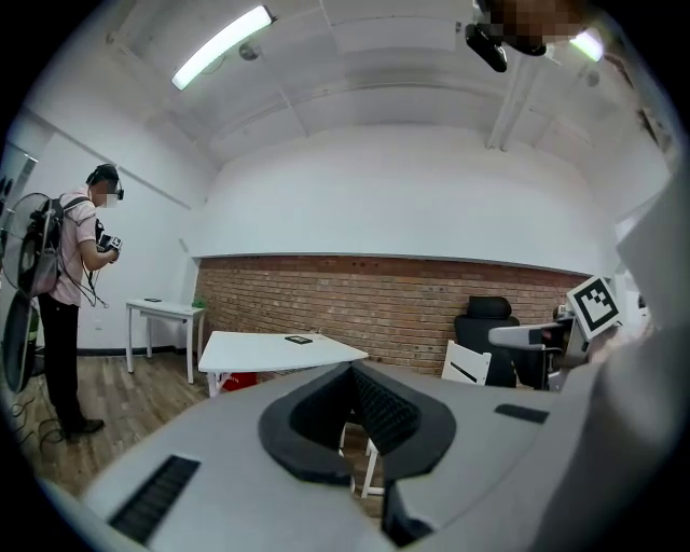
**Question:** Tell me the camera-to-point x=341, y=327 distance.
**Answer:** around 1.30 m

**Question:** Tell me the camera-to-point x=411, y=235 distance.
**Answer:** around 1.16 m

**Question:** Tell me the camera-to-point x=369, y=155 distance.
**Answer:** around 1.39 m

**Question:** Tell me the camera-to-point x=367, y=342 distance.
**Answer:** around 1.23 m

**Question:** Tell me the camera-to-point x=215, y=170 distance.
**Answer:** around 2.02 m

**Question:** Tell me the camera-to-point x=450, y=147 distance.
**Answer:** around 1.21 m

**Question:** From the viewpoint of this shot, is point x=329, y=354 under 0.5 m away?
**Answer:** no

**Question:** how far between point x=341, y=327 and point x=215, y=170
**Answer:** around 3.23 m

